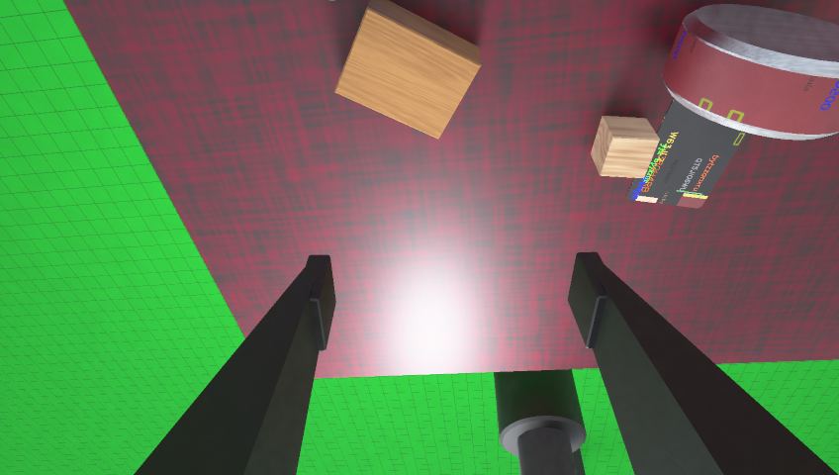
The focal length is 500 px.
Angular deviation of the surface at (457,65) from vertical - 90 deg
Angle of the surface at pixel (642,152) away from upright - 90 deg
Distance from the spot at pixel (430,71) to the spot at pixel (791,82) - 15.9 centimetres
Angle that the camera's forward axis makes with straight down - 41 deg
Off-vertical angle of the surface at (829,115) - 77 deg
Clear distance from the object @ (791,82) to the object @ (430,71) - 9.2 centimetres
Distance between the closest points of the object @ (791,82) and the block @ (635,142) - 3.3 centimetres
